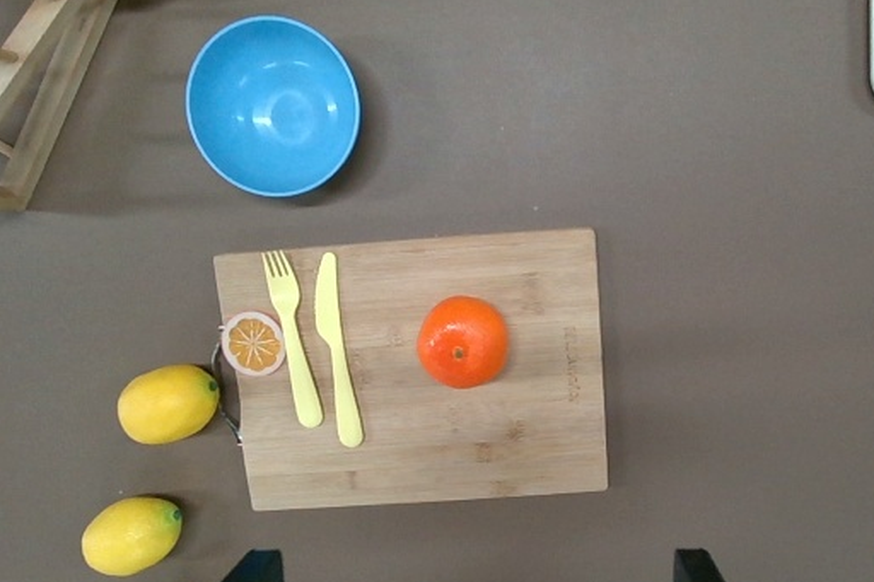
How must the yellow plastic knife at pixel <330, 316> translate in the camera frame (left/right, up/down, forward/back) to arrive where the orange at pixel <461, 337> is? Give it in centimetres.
Right by 11.8cm, down by 1.6cm, back by 5.1cm
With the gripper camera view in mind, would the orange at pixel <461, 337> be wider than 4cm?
Yep
